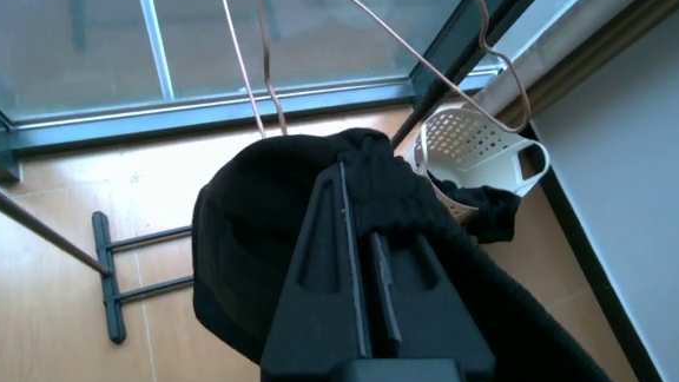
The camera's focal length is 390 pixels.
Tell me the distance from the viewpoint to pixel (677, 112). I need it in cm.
About 125.8 cm from the camera.
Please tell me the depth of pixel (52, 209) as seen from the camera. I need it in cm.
117.6 cm, roughly.
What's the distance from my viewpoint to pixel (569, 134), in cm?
Depth: 163.0 cm.
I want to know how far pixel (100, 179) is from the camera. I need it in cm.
Estimated at 125.3 cm.
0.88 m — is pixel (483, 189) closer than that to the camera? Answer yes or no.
No.
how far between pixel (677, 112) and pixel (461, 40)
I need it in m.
The distance is about 0.715 m.
